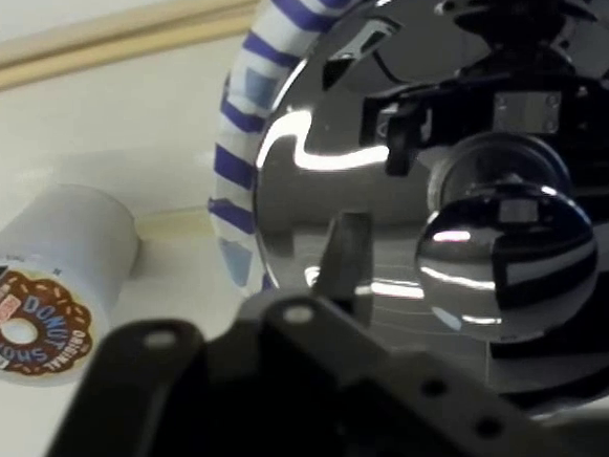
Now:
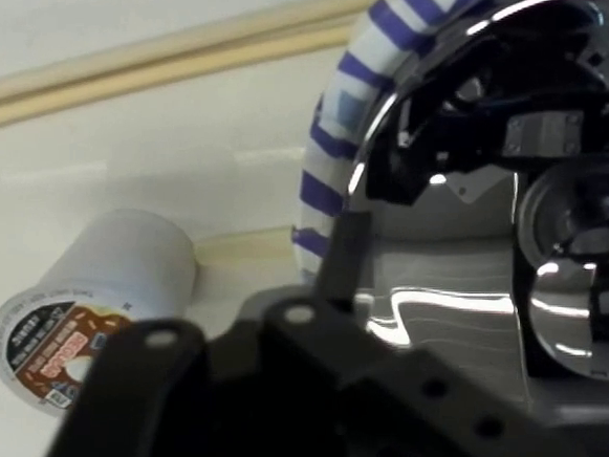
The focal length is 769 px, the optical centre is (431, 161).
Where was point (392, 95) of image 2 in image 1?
[295, 73]
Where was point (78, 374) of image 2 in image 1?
[12, 335]
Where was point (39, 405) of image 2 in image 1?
out of view
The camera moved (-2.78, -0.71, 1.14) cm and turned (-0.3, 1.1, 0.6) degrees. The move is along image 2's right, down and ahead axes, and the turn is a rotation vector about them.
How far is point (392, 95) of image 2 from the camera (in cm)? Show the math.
In image 1: (295, 73)
Lens distortion: small
Corrected for the turn = (295, 73) rotated by (0.3, -1.1, -0.6) degrees = (279, 70)
Disparity in x = 279 - 392 = -113 px
Pixels from centre = 279 - 431 = -152 px
Depth = (focal length · move right - pixels from centre · move ahead) / disparity = (769 · (-2.78) - (-152) · 1.14) / (-113) = (-2137.82 - (-173.28)) / (-113) = -1964.54 / (-113) = 17.4 cm
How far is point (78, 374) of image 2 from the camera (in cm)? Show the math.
In image 1: (12, 335)
Lens distortion: small
Corrected for the turn = (12, 335) rotated by (0.3, -1.1, -0.6) degrees = (-5, 337)
Disparity in x = -5 - 78 = -83 px
Pixels from centre = -5 - 431 = -436 px
Depth = (focal length · move right - pixels from centre · move ahead) / disparity = (769 · (-2.78) - (-436) · 1.14) / (-83) = (-2137.82 - (-497.04)) / (-83) = -1640.78 / (-83) = 19.8 cm
